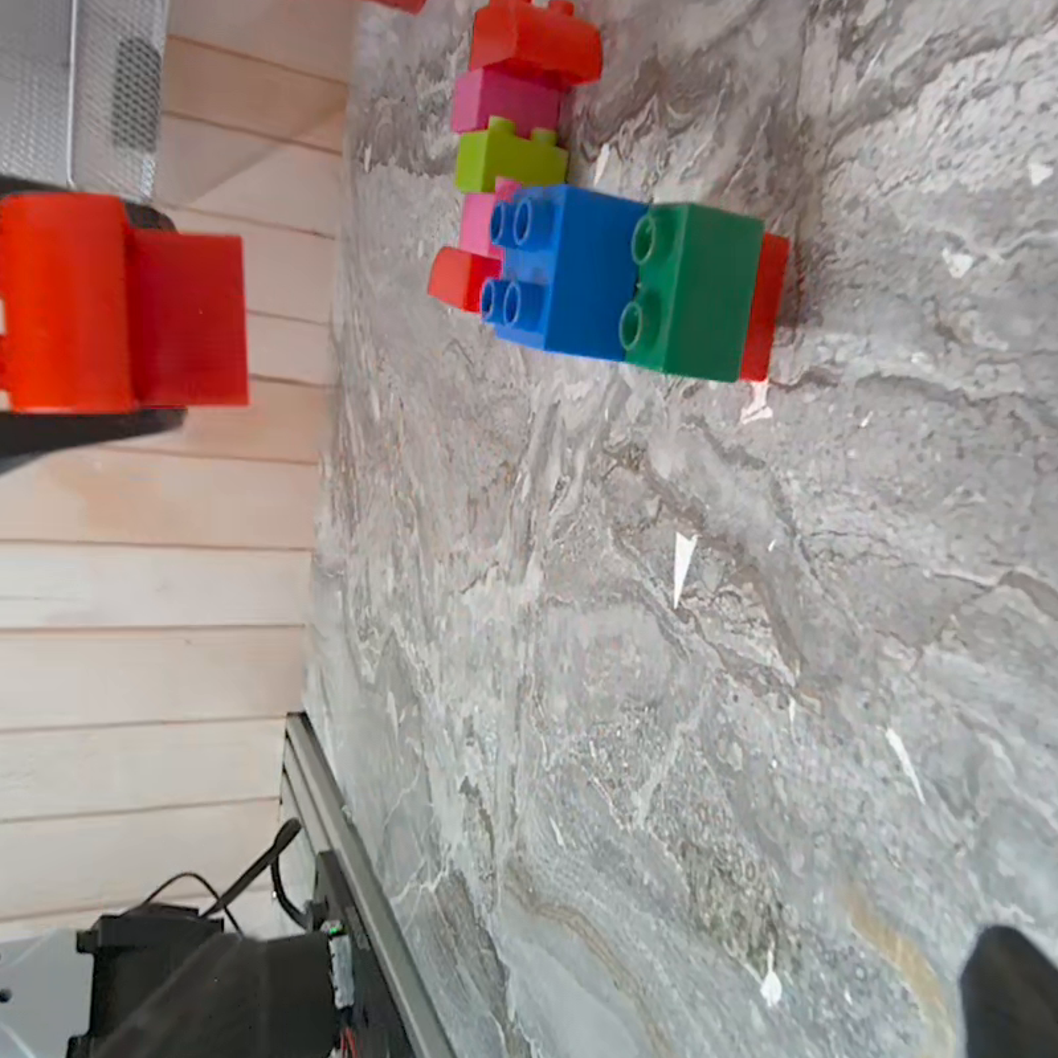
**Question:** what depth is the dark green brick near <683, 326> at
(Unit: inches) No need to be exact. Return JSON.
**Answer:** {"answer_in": 7}

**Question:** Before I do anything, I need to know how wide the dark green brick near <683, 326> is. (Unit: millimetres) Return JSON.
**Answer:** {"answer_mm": 24}

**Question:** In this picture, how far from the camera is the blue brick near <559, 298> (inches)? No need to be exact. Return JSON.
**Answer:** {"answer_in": 7}

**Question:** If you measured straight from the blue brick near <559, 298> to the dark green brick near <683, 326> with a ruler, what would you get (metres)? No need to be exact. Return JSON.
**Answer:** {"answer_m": 0.03}

